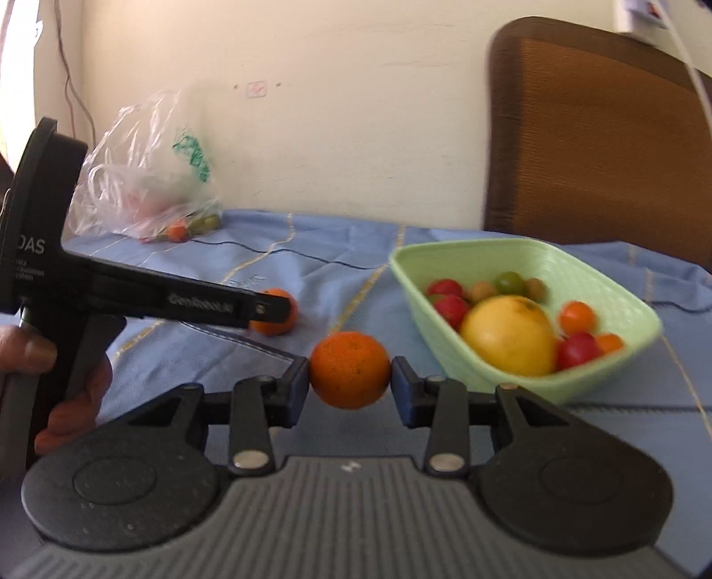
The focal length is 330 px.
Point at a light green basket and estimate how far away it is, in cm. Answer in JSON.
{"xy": [468, 262], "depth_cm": 28.7}
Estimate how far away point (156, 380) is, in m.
0.205
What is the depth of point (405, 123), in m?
0.371
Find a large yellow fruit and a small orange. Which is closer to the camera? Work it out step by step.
Large yellow fruit: at (510, 332), depth ≈ 16.3 cm
Small orange: at (349, 366), depth ≈ 12.7 cm
Compare the depths: 12.7 < 16.3
Closer to the camera: small orange
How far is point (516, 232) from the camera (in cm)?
36.4
